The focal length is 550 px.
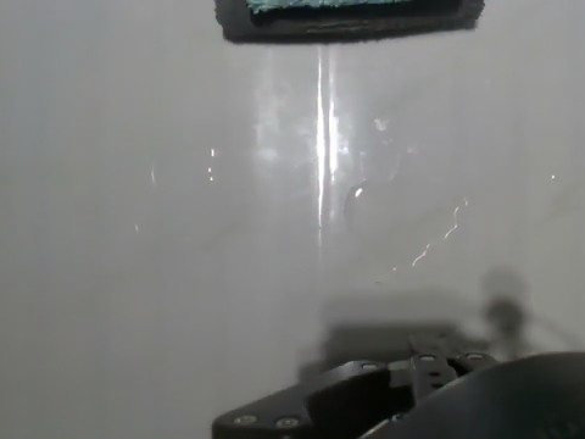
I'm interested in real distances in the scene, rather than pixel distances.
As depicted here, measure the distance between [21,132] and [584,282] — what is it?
0.45 metres

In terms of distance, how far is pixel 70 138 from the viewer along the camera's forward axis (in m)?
0.43

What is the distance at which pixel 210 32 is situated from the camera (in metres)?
0.43

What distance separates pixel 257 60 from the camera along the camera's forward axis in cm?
42.5

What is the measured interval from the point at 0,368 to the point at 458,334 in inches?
13.67

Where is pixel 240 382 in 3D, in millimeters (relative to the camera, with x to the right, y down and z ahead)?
(-39, 124, 425)

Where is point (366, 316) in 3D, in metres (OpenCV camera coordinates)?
(0.057, 0.075, 0.421)

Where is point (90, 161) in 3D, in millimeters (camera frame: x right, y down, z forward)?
(-151, -44, 432)

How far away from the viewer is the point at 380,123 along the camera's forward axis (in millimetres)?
421

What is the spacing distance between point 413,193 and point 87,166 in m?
0.25

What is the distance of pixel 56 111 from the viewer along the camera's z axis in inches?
17.04

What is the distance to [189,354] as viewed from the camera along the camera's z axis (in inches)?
16.80

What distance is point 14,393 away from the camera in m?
0.43

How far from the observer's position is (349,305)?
0.42 meters

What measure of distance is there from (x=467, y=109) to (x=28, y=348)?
378 mm

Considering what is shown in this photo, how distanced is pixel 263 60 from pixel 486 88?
173mm

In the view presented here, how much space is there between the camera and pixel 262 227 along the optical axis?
42.6 centimetres

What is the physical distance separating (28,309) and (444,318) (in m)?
0.32
